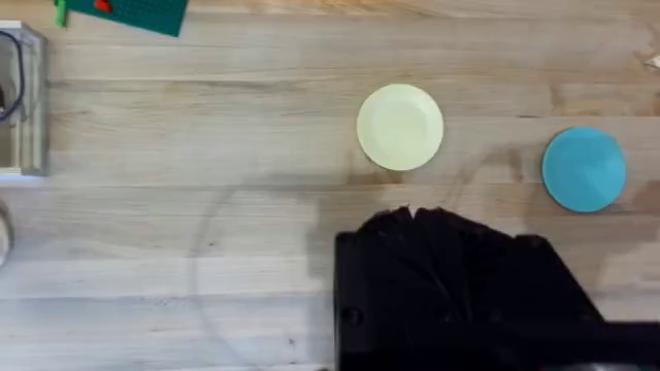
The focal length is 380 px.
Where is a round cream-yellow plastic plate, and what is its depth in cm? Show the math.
Location: (399, 117)
Opposite edges: (357, 127), (442, 127)
Apparent size = 442 - 357 = 85 px
Actual size: about 11.3 cm
Depth = focal length * actual size / apparent size = 380 * 11.3 / 85 = 50.5 cm
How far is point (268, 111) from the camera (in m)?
0.494
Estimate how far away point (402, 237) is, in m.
0.167
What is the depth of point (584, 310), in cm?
12.8
